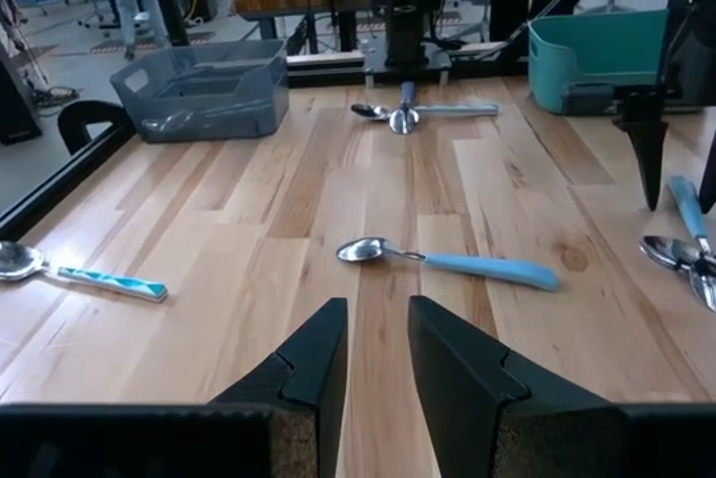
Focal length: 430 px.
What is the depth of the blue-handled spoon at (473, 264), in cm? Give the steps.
Real span ≈ 15.4 cm
Opposite edges: (341, 246), (557, 277)
Apparent span = √((557 - 341)² + (277 - 246)²) = 218 px
Depth = focal length · real span / apparent span = 430 · 15.4 / 218 = 30.4 cm
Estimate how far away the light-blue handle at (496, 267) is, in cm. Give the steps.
Real span ≈ 8.2 cm
Opposite edges: (435, 254), (557, 280)
Apparent span = √((557 - 435)² + (280 - 254)²) = 125 px
Depth = focal length · real span / apparent span = 430 · 8.2 / 125 = 28.2 cm
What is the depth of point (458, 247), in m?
0.33
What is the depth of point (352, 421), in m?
0.23
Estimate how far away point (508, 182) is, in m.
0.40
